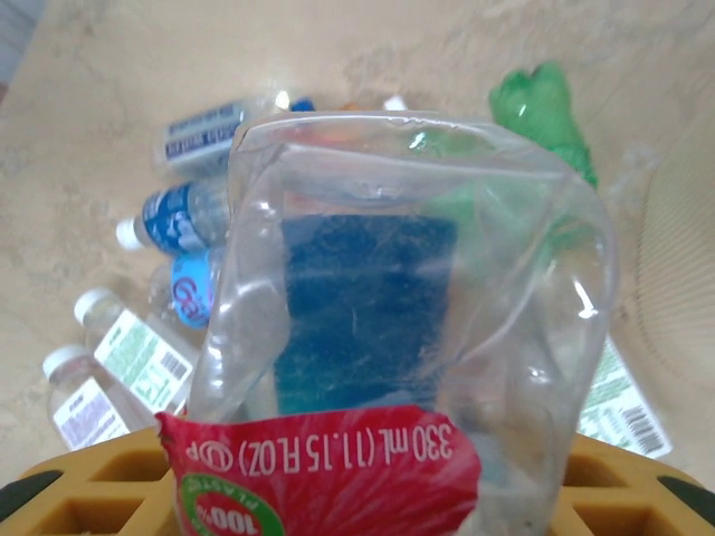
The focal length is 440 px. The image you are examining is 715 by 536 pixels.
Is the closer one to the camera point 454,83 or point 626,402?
point 626,402

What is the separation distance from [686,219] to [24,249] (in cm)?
62.5

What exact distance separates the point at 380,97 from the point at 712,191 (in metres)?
0.292

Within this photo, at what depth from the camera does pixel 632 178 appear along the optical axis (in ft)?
1.194

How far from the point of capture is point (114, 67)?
53.2cm

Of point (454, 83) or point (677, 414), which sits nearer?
point (677, 414)

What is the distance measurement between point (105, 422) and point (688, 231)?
0.459m

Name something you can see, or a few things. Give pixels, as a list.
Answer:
- clear plastic bottle (423, 279)

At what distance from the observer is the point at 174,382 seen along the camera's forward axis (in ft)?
1.229

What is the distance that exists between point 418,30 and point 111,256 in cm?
39.9

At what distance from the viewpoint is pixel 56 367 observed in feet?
1.336

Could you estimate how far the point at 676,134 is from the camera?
1.194 feet

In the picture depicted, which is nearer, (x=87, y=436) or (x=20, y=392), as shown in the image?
(x=87, y=436)

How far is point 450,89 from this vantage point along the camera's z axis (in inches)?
16.55

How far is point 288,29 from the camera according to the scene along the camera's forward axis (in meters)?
0.482

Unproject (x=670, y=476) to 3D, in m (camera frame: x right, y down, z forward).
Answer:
(0.045, 0.030, 0.063)

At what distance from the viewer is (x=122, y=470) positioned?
6.9cm

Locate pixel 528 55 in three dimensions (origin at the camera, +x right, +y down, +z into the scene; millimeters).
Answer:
(163, -197, 410)
